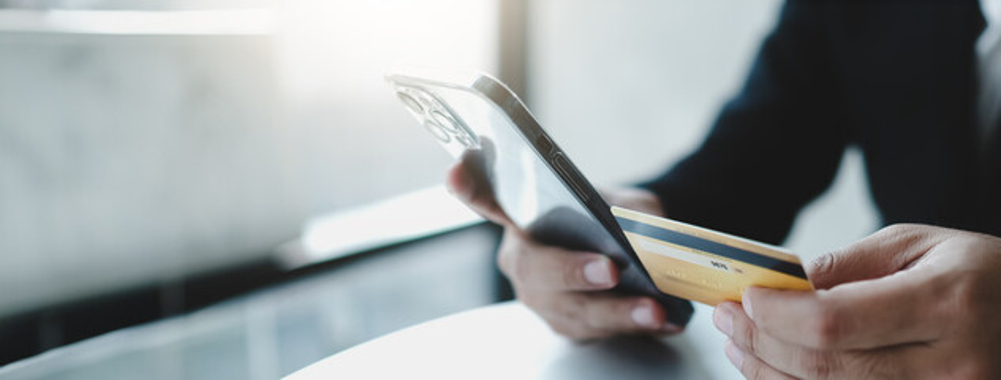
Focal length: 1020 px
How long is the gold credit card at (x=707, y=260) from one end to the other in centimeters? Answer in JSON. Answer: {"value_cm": 7.6}
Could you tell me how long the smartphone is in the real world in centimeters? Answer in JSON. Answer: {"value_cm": 15.7}
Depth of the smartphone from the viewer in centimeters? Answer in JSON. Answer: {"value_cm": 43.3}
